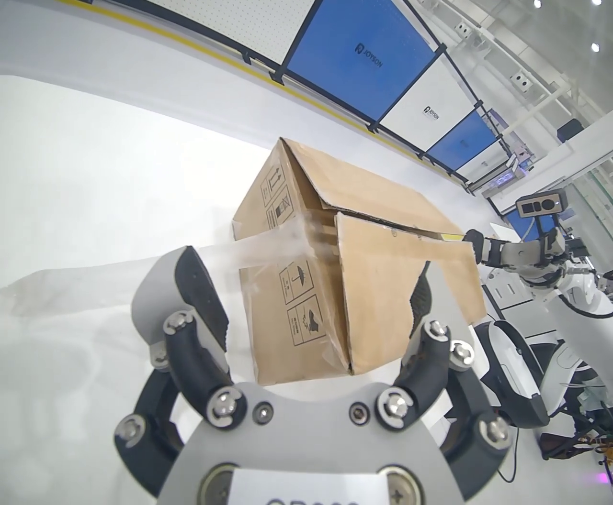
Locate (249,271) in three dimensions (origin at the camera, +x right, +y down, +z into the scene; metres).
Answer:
(-0.082, 0.025, 0.294)

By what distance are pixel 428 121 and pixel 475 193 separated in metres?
2.91

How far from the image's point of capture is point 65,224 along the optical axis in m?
0.23

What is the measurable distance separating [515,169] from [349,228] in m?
6.53

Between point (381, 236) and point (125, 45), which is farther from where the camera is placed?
point (125, 45)

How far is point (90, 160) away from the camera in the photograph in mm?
273

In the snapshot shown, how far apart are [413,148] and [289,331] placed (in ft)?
12.92

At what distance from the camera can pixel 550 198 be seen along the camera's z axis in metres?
0.33

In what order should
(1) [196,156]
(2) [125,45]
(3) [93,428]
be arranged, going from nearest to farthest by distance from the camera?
(3) [93,428] < (1) [196,156] < (2) [125,45]

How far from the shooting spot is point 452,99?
2.78 meters

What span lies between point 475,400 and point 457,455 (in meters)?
0.02

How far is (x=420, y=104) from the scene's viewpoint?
9.040 ft

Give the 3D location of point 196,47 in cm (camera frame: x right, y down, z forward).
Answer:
(-86.8, -152.1, 159.2)

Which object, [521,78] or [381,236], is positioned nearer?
[381,236]

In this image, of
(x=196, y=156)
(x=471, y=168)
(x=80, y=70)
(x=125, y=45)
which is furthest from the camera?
(x=471, y=168)

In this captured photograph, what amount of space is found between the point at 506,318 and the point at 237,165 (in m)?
3.17

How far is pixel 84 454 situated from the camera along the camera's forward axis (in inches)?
6.59

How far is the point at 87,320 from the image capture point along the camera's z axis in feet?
0.69

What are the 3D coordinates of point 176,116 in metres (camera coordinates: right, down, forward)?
(-0.735, -0.734, 1.187)

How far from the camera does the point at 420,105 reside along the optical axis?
2.77 m

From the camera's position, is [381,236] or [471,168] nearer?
[381,236]

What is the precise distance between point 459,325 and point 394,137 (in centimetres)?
361.9

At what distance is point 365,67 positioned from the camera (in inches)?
86.62
